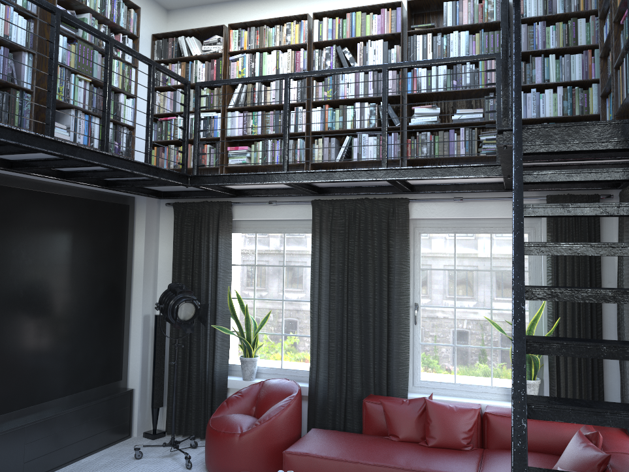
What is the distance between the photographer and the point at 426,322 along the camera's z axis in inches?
211

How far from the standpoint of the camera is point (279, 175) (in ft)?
15.7

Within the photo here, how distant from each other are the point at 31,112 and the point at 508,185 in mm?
3716

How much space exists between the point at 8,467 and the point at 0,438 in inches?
10.0

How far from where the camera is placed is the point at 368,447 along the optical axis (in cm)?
449

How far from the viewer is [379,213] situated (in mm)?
5314

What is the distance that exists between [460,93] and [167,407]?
4210mm

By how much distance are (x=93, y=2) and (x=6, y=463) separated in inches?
148

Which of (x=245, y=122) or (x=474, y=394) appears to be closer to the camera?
(x=474, y=394)

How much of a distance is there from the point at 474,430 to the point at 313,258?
205cm

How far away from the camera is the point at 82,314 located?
5.30 meters

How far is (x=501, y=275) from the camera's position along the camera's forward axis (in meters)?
5.17

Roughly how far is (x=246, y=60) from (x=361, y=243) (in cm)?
215

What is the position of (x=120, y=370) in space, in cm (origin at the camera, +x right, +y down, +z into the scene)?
(-193, 134, 582)

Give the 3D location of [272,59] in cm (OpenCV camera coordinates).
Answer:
(-41, -171, 557)

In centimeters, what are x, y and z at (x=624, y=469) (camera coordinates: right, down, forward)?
(182, 137, 345)

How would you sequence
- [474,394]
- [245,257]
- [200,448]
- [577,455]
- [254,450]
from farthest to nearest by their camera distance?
[245,257] > [200,448] > [474,394] > [254,450] > [577,455]

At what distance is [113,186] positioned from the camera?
528 centimetres

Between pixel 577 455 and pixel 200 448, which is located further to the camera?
pixel 200 448

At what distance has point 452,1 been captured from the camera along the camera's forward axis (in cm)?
503

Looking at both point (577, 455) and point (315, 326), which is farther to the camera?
point (315, 326)

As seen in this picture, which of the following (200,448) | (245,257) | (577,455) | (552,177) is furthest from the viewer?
(245,257)

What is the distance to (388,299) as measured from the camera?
528 cm
